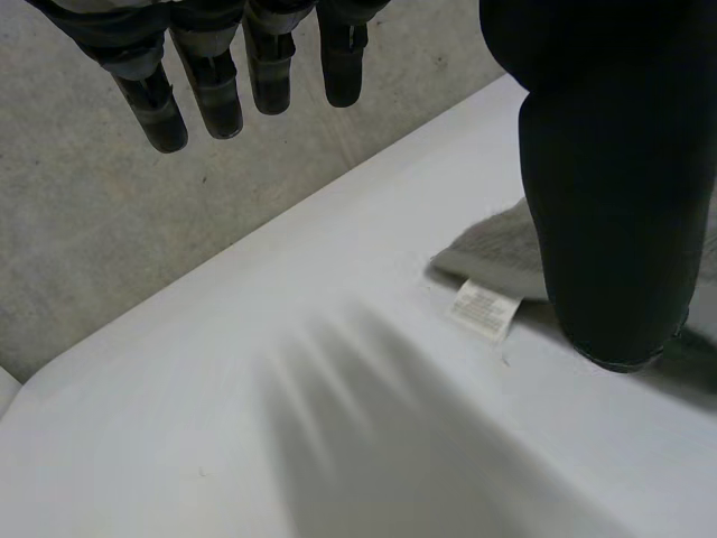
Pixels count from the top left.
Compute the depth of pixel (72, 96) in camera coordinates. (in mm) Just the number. 534
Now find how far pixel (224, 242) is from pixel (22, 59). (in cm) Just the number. 31.5
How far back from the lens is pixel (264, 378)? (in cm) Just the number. 30.0
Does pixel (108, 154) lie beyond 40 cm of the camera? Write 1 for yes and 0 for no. 1
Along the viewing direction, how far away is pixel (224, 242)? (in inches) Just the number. 25.8
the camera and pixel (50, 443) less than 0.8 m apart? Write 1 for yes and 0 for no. 1
